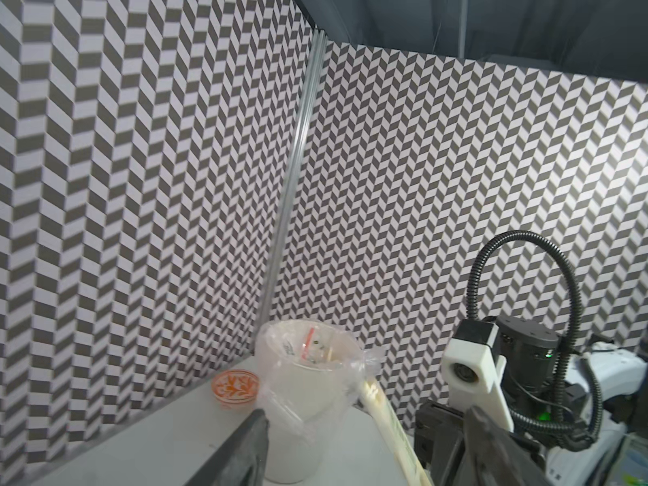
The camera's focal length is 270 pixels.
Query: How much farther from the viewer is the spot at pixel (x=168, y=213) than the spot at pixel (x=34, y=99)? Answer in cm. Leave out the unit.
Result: 17.1
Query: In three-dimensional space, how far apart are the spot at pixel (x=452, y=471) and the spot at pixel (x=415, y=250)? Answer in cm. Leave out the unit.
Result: 56.9
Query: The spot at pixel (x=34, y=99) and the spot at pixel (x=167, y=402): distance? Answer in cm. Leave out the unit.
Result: 55.9
